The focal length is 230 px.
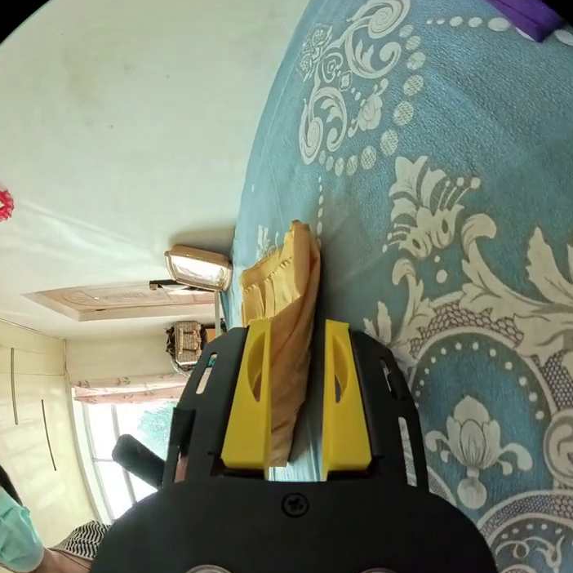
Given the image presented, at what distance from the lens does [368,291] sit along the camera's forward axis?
162 millimetres

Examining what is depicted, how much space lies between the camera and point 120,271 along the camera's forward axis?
121.9 cm

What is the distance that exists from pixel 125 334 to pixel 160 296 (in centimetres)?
153.4

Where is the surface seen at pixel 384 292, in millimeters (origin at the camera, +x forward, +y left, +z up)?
(145, -65, -2)

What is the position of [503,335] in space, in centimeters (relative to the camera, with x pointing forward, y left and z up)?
(6.7, -9.0, -1.6)

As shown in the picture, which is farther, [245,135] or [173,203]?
[173,203]

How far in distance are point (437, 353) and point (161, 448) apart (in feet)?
13.644

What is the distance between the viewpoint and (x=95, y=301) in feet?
5.885

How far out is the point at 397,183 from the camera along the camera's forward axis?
135mm

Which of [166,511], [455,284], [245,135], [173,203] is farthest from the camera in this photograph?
[173,203]

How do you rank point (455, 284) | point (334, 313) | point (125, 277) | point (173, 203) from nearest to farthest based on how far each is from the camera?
1. point (455, 284)
2. point (334, 313)
3. point (173, 203)
4. point (125, 277)

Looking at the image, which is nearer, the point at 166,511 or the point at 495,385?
the point at 166,511

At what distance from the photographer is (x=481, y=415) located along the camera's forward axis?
7.0 cm

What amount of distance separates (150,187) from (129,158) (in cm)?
14.7

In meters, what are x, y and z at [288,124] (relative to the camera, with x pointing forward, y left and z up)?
(0.339, 0.000, 0.271)

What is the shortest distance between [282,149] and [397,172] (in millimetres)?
296

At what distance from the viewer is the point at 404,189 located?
129mm

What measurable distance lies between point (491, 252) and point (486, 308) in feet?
0.082

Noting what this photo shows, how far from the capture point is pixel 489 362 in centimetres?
7.2

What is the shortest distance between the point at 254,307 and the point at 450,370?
1.295 ft

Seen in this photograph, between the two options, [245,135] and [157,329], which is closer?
[245,135]

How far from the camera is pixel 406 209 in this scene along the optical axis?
0.128 metres

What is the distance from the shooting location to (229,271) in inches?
45.90
